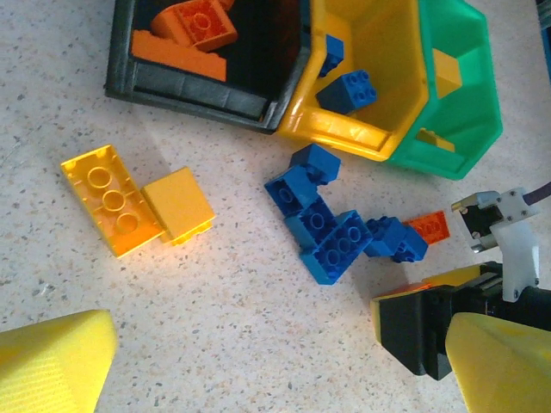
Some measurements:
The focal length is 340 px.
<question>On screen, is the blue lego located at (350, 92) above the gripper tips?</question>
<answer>Yes.</answer>
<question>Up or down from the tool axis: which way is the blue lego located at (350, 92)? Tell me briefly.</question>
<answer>It's up.</answer>
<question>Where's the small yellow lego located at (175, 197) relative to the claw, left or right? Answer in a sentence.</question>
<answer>The small yellow lego located at (175, 197) lies to the gripper's left.</answer>
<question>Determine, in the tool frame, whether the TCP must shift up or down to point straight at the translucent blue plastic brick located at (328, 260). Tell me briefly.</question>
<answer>Shift down.</answer>
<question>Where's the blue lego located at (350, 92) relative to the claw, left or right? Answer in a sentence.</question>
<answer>The blue lego located at (350, 92) lies to the gripper's right.</answer>
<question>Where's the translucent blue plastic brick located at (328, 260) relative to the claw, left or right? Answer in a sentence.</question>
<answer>The translucent blue plastic brick located at (328, 260) lies to the gripper's right.</answer>
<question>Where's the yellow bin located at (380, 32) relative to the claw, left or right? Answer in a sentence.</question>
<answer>The yellow bin located at (380, 32) lies to the gripper's right.</answer>
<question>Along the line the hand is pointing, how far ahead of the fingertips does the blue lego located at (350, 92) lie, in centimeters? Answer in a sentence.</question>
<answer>The remaining forward travel before the fingers are even with the blue lego located at (350, 92) is 23.9 cm.</answer>
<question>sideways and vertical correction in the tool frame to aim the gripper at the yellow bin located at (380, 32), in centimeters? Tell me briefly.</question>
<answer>Shift 9.7 cm to the right and 7.7 cm up.</answer>
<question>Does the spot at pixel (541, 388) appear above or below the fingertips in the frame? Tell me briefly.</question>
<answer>The spot at pixel (541, 388) appears below the fingertips in the frame.</answer>
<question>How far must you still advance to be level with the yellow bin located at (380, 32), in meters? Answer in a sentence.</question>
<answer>Depth-wise, along the approach, the yellow bin located at (380, 32) lies in front of the fingers by 0.306 m.</answer>
